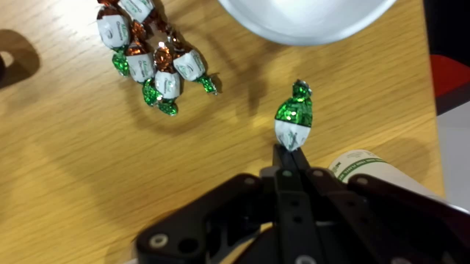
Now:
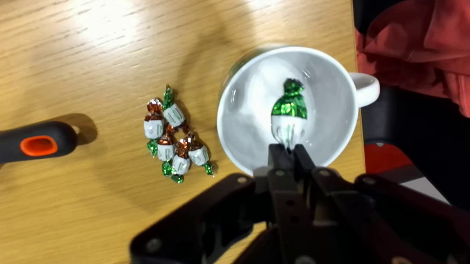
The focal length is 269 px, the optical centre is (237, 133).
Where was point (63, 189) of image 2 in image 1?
[21, 151]
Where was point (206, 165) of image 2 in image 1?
[203, 79]
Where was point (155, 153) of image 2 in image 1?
[127, 70]
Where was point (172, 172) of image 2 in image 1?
[158, 98]
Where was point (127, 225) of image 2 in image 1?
[119, 187]
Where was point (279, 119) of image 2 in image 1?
moved
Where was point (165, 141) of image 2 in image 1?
[136, 50]
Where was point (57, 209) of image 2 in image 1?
[22, 180]
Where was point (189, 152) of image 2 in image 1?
[175, 62]
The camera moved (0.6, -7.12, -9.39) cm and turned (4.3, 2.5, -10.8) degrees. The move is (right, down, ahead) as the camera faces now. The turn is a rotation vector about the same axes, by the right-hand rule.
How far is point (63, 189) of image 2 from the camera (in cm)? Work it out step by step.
Same point in image 1: (21, 151)
Lens distortion: small
Without the rotation = (21, 151) rotated by (-4.3, -2.5, 10.8) degrees = (-1, 129)
Parallax in x = -1 - 63 = -64 px
Pixels from centre = -1 - 237 = -238 px
Depth = (focal length · move right - pixels from centre · move ahead) / parallax = (269 · 0.6 - (-238) · (-9.39)) / (-64) = (161.4 - 2234.82) / (-64) = -2073.42 / (-64) = 32.4 cm
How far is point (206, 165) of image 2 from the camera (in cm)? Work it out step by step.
Same point in image 1: (203, 79)
Lens distortion: small
Without the rotation = (203, 79) rotated by (-4.3, -2.5, 10.8) degrees = (200, 93)
Parallax in y = 93 - 165 = -72 px
Pixels from centre = 93 - 133 = -40 px
Depth = (focal length · move down - pixels from centre · move ahead) / parallax = (269 · (-7.12) - (-40) · (-9.39)) / (-72) = (-1915.28 - 375.6) / (-72) = -2290.88 / (-72) = 31.8 cm
